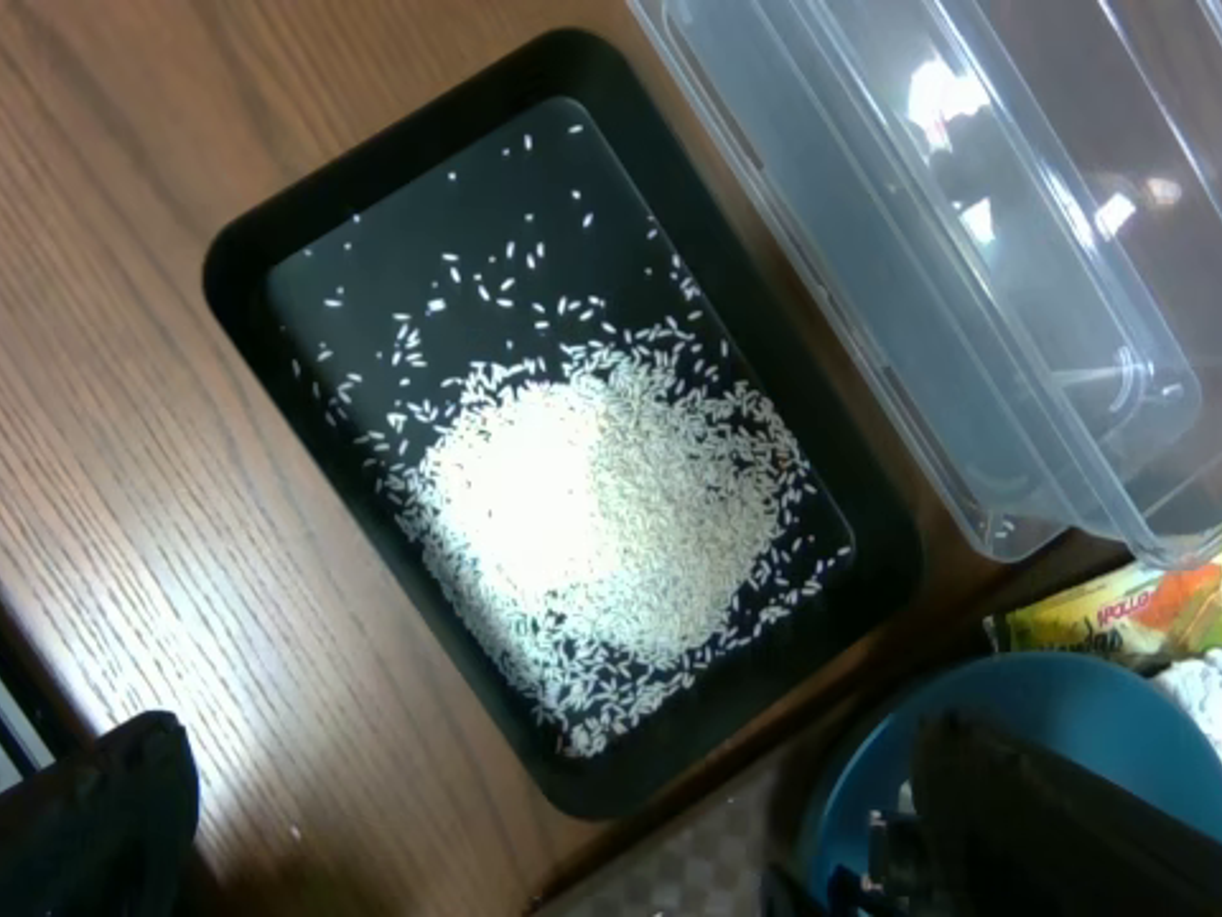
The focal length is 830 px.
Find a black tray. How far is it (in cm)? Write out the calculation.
Pixel: (568, 75)
Edges: (383, 134), (772, 701)
Size in the image = sqrt((772 - 383)^2 + (701 - 134)^2) = 688 px
Actual size: about 28.9 cm
Distance from the camera = focal length * actual size / size in the image = 830 * 28.9 / 688 = 34.9 cm
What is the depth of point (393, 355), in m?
0.343
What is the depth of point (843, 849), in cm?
34.8
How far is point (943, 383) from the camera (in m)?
0.338
